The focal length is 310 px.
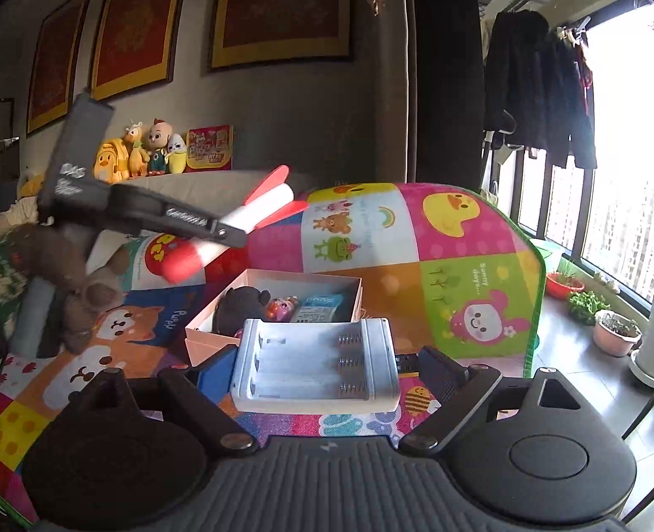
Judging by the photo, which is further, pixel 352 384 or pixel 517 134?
pixel 517 134

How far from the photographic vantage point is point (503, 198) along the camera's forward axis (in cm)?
312.2

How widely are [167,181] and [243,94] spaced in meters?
0.527

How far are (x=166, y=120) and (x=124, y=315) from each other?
1269 mm

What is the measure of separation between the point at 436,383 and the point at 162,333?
0.463 m

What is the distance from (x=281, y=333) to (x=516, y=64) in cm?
166.8

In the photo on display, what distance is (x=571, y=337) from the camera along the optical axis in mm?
1361

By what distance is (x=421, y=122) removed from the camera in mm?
918

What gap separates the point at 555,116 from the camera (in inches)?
44.87

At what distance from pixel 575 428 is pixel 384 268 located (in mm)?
485

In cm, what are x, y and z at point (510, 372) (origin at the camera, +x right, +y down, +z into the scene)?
(26.8, 15.4, 38.3)

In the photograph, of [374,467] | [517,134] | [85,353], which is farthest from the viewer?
[517,134]

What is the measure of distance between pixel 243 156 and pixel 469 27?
3.627 ft

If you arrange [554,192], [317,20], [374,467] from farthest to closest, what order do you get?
[554,192], [317,20], [374,467]

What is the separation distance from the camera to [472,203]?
0.572 m

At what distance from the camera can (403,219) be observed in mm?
558

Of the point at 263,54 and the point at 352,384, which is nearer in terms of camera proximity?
the point at 352,384

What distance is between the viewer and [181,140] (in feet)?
4.357

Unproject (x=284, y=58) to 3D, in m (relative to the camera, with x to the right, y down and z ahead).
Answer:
(-0.190, -0.933, 1.179)

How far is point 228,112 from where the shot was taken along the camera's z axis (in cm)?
130.0

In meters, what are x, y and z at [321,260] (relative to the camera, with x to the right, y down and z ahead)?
(-0.009, -0.009, 0.547)

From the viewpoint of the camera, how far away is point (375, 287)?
1.727 ft
